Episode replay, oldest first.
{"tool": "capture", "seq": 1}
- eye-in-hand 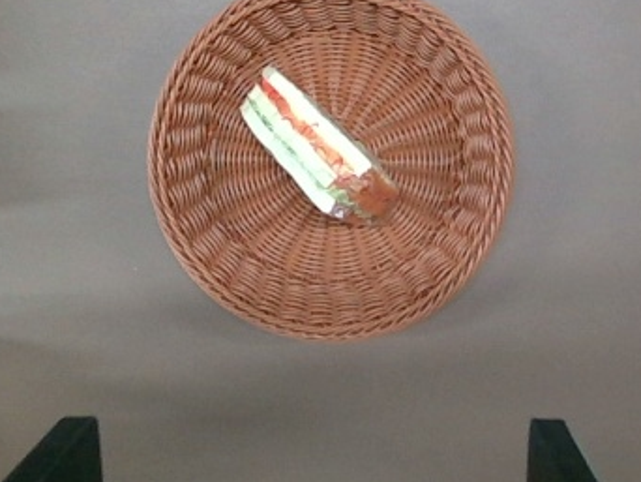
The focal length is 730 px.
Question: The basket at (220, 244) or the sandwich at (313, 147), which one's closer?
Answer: sandwich

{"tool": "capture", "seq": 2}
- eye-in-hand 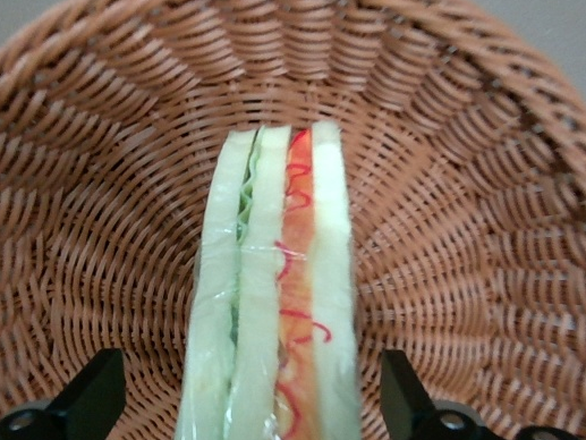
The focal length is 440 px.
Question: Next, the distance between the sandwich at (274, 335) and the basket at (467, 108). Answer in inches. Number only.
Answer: 4.6

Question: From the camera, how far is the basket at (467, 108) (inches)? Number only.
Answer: 6.8

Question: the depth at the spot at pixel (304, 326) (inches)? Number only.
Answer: 5.1

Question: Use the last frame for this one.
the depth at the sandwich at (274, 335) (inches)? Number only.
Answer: 5.0

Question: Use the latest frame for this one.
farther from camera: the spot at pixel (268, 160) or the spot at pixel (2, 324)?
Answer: spot at pixel (2, 324)

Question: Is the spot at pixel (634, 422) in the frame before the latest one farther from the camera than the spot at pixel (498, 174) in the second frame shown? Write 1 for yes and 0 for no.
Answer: 1

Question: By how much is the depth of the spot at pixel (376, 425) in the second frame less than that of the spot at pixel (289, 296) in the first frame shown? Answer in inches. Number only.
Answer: 16.0

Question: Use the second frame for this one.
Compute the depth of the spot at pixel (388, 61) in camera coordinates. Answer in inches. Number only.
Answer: 6.7

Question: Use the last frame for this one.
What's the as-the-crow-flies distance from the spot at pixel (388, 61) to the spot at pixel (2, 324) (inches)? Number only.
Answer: 7.9

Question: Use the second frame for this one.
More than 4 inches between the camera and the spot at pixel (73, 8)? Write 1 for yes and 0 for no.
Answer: 1

